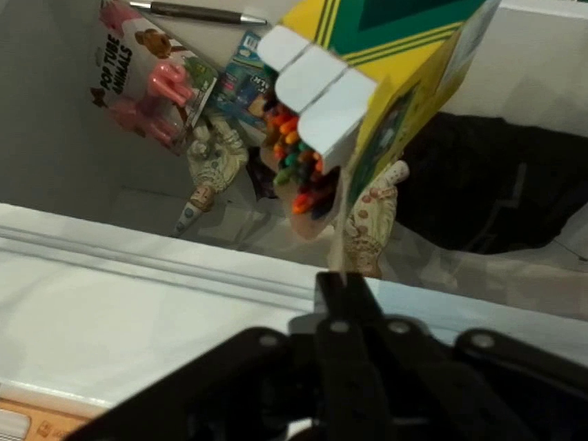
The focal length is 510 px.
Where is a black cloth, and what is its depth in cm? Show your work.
Pixel: (504, 178)
Edge pixels: (504, 251), (521, 126)
Span in the image = sqrt((521 - 504)^2 + (251 - 126)^2) = 126 px
True span ≈ 13.8 cm
Depth = focal length * true span / span in the image = 510 * 13.8 / 126 = 55.9 cm
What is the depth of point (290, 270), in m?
0.281
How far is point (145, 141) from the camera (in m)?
0.710
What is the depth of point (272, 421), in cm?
12.3
